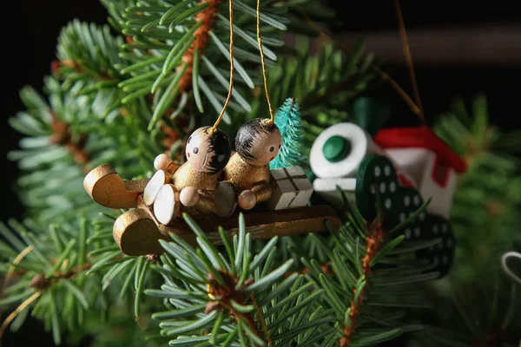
Operator: Quick check: width of the white gift box seen at (289, 188)? Answer in centimeters.
Robot: 1.1 cm
Operator: Please determine how far apart the wooden christmas ornament seen at (258, 226) and the red and white house ornament seen at (403, 154) are. Answer in centimeters.
Robot: 7.3 cm
Operator: What length does the red and white house ornament seen at (403, 154) have? Answer in centimeters.
Robot: 4.8 cm
Operator: Which is nearer to us in this shot, the white gift box seen at (289, 188) or the red and white house ornament seen at (403, 154)?
Robot: The white gift box
Operator: From this vantage point, how far off is the figurine with black hair seen at (193, 180)? Answer in centimeters.
Robot: 19.9 cm
